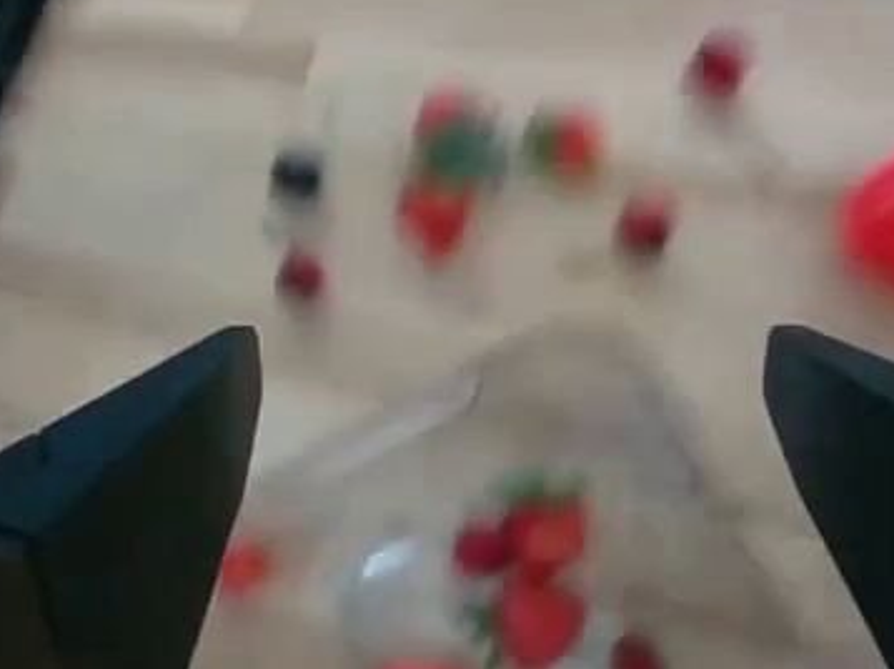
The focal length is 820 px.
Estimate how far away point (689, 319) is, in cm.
33.0
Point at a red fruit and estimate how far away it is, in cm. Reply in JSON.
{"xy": [539, 610], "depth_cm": 28.7}
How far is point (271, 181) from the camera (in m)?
0.412
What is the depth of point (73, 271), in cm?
43.7
